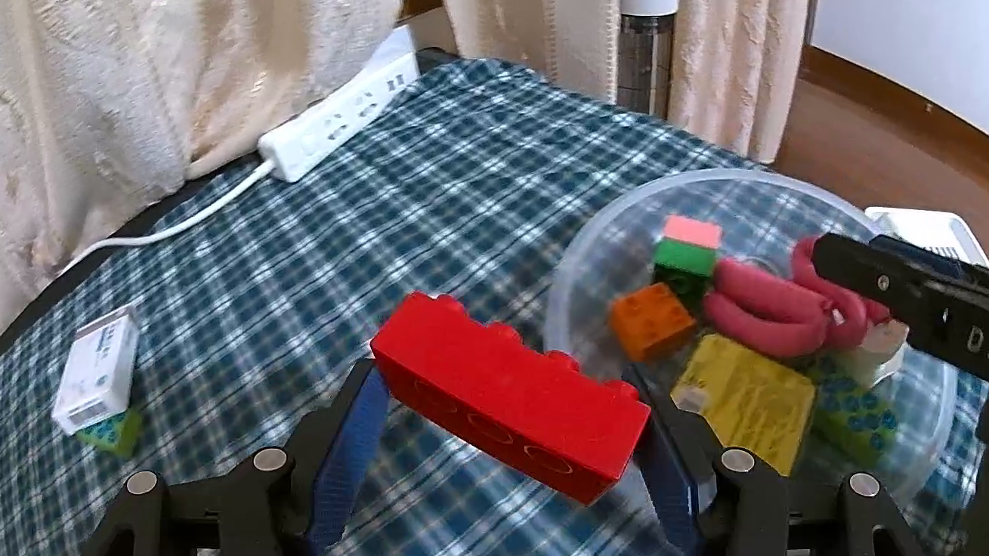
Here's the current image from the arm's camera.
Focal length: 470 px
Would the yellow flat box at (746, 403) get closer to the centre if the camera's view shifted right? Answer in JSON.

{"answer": "yes"}

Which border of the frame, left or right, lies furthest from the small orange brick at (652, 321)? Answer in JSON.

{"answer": "left"}

